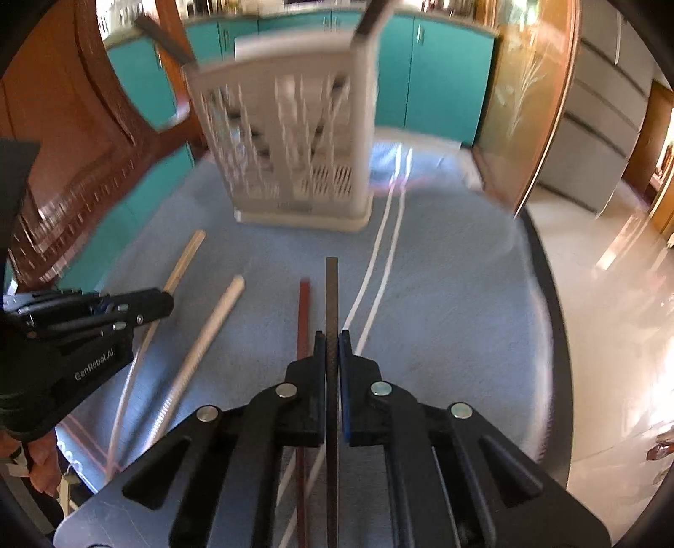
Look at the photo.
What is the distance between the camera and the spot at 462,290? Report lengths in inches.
That's 6.8 in.

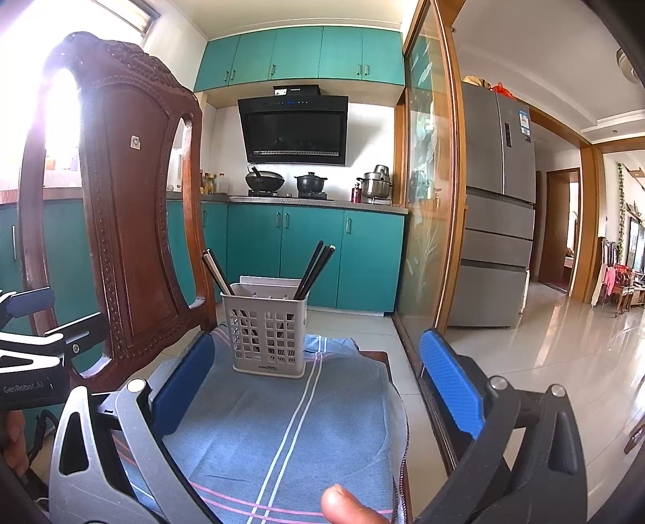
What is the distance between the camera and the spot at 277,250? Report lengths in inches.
That's 69.3 in.

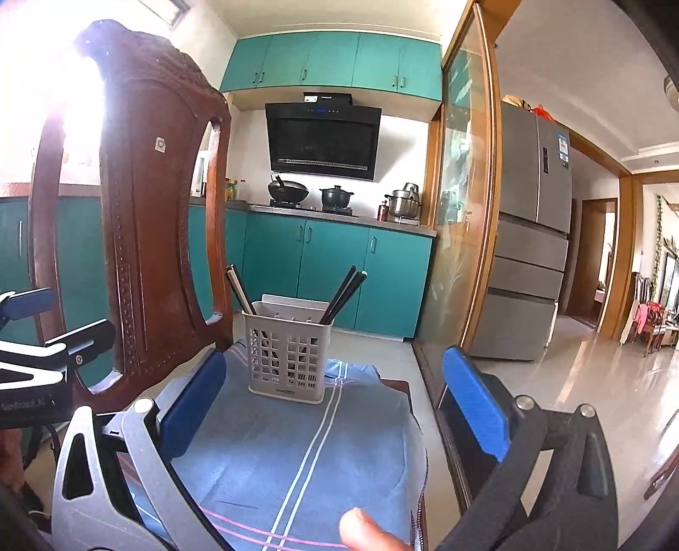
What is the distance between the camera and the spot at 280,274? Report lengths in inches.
That's 70.5 in.

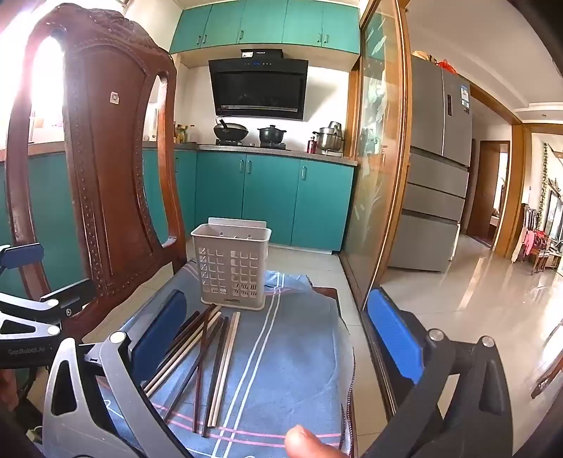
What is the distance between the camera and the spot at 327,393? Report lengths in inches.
That's 9.0 in.

